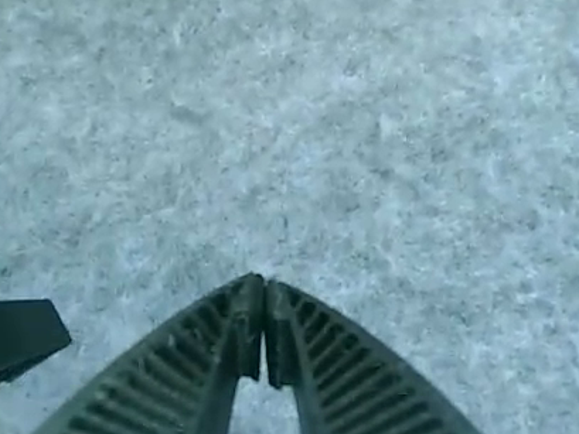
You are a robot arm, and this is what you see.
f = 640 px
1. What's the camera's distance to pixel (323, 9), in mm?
Estimated at 186 millimeters.
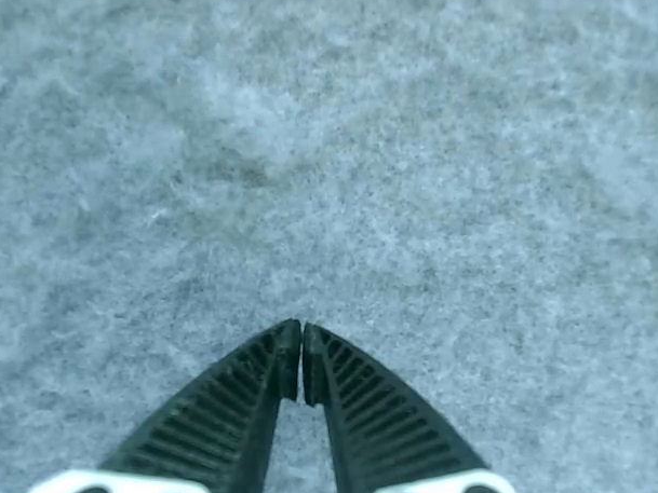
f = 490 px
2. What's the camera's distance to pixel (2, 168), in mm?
Estimated at 146 millimeters.
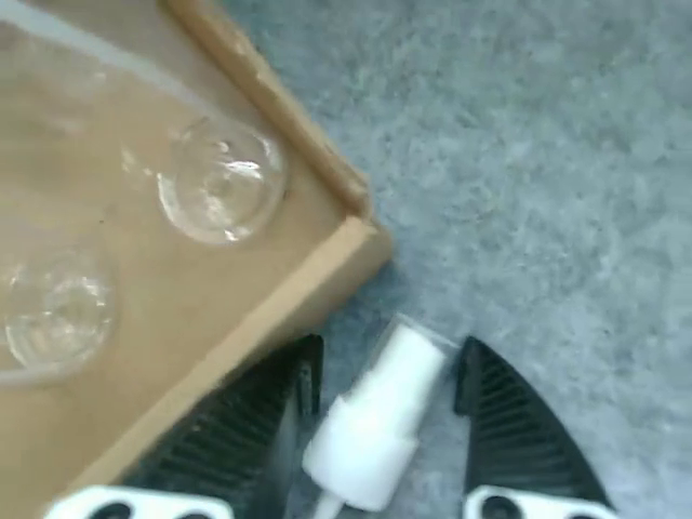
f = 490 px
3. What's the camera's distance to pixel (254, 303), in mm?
Estimated at 130 millimeters.
